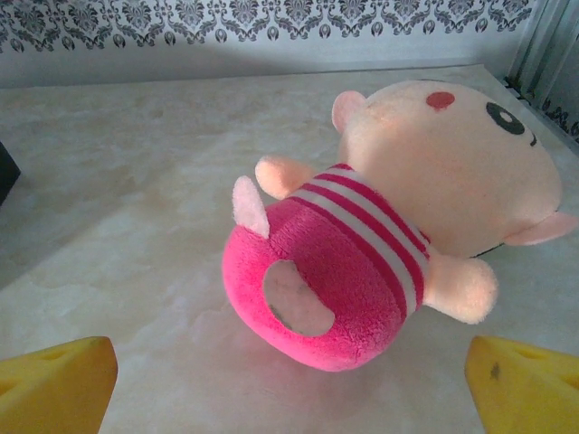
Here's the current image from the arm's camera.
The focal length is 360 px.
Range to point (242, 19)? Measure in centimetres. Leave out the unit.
39.6
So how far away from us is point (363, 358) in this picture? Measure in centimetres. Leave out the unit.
14.2
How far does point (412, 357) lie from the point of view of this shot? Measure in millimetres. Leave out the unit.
177
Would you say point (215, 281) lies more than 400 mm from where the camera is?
no
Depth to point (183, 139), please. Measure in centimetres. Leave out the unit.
32.8
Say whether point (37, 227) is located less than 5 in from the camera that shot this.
no
